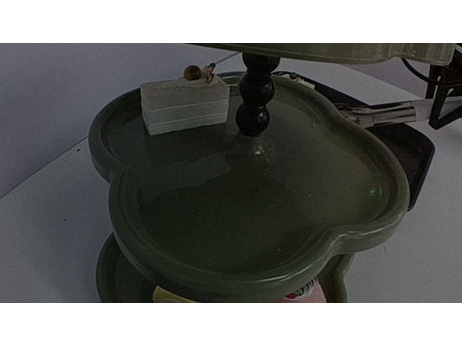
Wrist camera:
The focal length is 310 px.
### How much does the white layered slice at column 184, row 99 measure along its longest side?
It comes to about 2.7 in.

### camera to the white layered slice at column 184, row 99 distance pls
Looks like 9.2 in.

